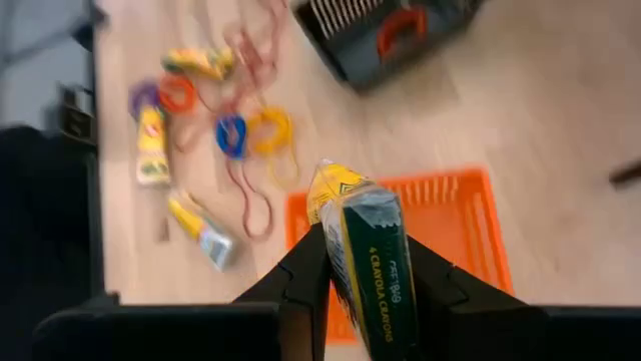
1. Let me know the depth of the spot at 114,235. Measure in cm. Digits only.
38.2
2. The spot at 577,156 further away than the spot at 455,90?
No.
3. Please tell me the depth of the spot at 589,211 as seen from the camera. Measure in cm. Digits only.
24.8
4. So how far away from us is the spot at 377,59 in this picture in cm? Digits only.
33.9
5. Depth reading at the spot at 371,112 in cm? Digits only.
32.6
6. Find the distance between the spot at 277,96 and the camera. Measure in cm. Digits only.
36.5
